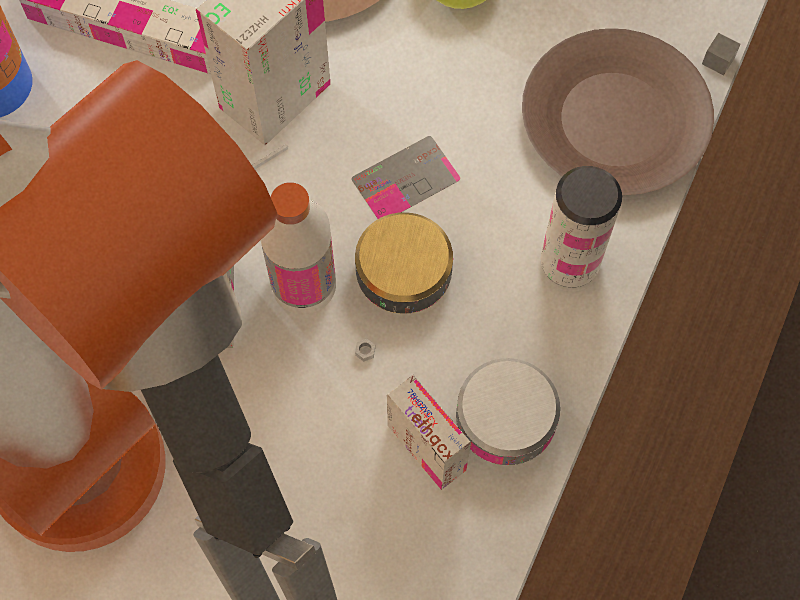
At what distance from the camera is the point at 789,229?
2.01 metres

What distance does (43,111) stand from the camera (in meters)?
1.25

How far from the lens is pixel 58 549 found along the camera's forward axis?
1.08 metres

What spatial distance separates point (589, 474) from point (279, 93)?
34.64 inches

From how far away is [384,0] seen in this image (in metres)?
1.30

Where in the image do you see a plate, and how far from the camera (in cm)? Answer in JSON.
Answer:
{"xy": [619, 108], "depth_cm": 124.6}

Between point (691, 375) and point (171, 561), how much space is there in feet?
3.38

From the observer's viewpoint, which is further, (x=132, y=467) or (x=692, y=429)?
(x=692, y=429)

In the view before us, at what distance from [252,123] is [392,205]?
0.15 meters

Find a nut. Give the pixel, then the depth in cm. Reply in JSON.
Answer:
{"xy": [365, 356], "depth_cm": 114.7}

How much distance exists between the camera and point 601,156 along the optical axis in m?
1.23

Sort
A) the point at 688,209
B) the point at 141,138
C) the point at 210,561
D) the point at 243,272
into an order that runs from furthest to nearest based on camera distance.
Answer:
the point at 688,209 → the point at 243,272 → the point at 210,561 → the point at 141,138

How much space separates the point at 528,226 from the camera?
3.949ft

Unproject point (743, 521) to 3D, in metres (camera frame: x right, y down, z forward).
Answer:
(0.394, 0.254, 1.538)

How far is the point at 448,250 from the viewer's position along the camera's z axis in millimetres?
1156

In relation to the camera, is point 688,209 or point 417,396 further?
point 688,209

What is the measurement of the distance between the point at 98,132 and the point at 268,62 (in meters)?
0.54

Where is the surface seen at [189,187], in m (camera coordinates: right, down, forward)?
(-0.096, -0.051, 0.610)

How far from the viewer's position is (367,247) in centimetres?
115.7
